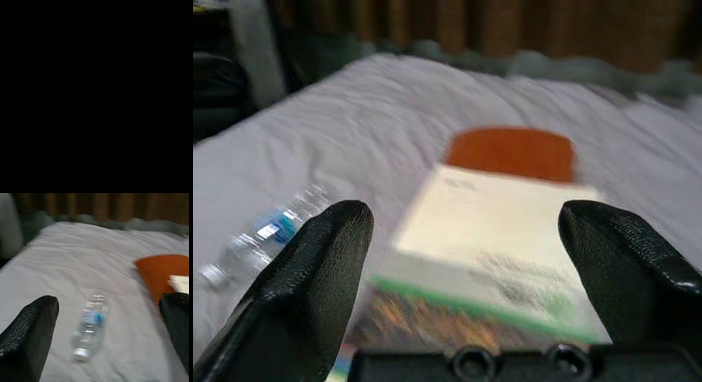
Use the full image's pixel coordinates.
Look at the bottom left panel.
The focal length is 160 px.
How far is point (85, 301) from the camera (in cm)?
49.4
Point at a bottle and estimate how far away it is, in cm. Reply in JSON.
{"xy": [90, 325], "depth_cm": 42.7}
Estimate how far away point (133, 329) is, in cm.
42.7
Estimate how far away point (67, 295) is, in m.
0.513
